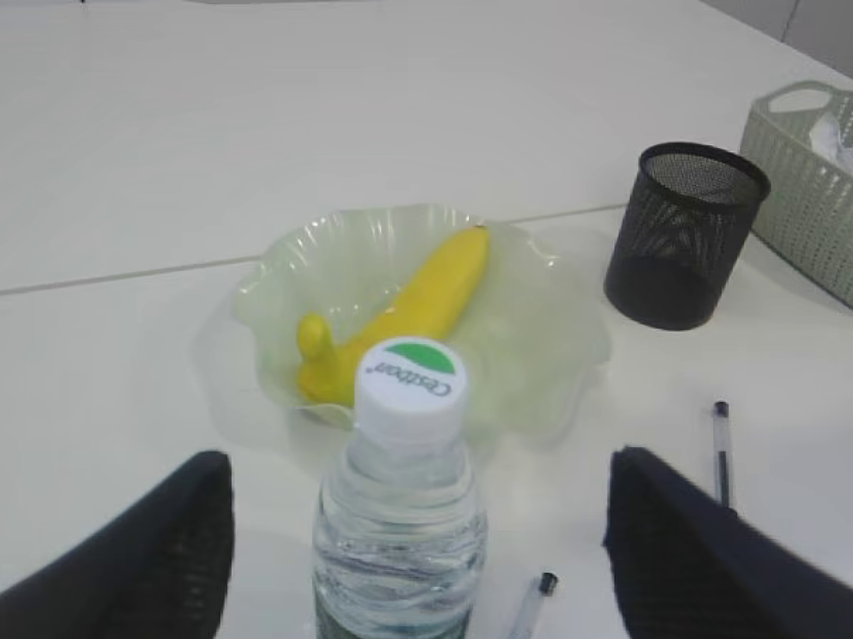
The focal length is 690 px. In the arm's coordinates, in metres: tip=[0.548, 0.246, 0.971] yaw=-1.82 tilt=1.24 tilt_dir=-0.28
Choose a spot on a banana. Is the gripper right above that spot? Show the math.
Banana: pixel (431, 302)
Spot straight below the gripper: below the image
Error right in the image ≈ 0.025 m
Error up in the image ≈ 0.261 m
Image right, in the arm's axes = (cos(yaw), sin(yaw)) = (cos(-1.82), sin(-1.82)) = (-0.247, -0.969)
Image up, in the arm's axes = (-sin(yaw), cos(yaw)) = (0.969, -0.247)
Move = error right × image right + error up × image up = 0.025 × (-0.247, -0.969) + 0.261 × (0.969, -0.247) = (0.247, -0.089) m
Target = tip + move = (0.548, 0.246) + (0.247, -0.089) = (0.795, 0.157) m
Length of the move = √(0.247² + (-0.089)²) = 0.263 m
Lined up (within 0.02 m)? 0.263 ≥ 0.02, so no
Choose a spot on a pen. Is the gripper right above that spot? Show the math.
Pen: pixel (523, 631)
Spot straight below the gripper: below the image
Error right in the image ≈ 0.070 m
Error up in the image ≈ 0.081 m
Image right, in the arm's axes = (cos(yaw), sin(yaw)) = (cos(-1.82), sin(-1.82)) = (-0.247, -0.969)
Image up, in the arm's axes = (-sin(yaw), cos(yaw)) = (0.969, -0.247)
Move = error right × image right + error up × image up = 0.070 × (-0.247, -0.969) + 0.081 × (0.969, -0.247) = (0.061, -0.088) m
Target = tip + move = (0.548, 0.246) + (0.061, -0.088) = (0.609, 0.158) m
Length of the move = √(0.061² + (-0.088)²) = 0.107 m
Lined up (within 0.02 m)? 0.107 ≥ 0.02, so no
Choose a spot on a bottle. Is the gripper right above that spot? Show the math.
Bottle: pixel (400, 525)
Spot straight below the gripper: below the image
Error right in the image ≈ 0.003 m
Error up in the image ≈ 0.045 m
Image right, in the arm's axes = (cos(yaw), sin(yaw)) = (cos(-1.82), sin(-1.82)) = (-0.247, -0.969)
Image up, in the arm's axes = (-sin(yaw), cos(yaw)) = (0.969, -0.247)
Move = error right × image right + error up × image up = 0.003 × (-0.247, -0.969) + 0.045 × (0.969, -0.247) = (0.043, -0.014) m
Target = tip + move = (0.548, 0.246) + (0.043, -0.014) = (0.591, 0.232) m
Length of the move = √(0.043² + (-0.014)²) = 0.045 m
Lined up (within 0.02 m)? 0.045 ≥ 0.02, so no
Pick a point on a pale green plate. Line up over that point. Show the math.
Pale green plate: pixel (531, 337)
Spot straight below the gripper: below the image
Error right in the image ≈ 0.094 m
Error up in the image ≈ 0.263 m
Image right, in the arm's axes = (cos(yaw), sin(yaw)) = (cos(-1.82), sin(-1.82)) = (-0.247, -0.969)
Image up, in the arm's axes = (-sin(yaw), cos(yaw)) = (0.969, -0.247)
Move = error right × image right + error up × image up = 0.094 × (-0.247, -0.969) + 0.263 × (0.969, -0.247) = (0.232, -0.156) m
Target = tip + move = (0.548, 0.246) + (0.232, -0.156) = (0.780, 0.090) m
Length of the move = √(0.232² + (-0.156)²) = 0.280 m
Lined up before moving (within 0.02 m)? 0.280 ≥ 0.02, so no
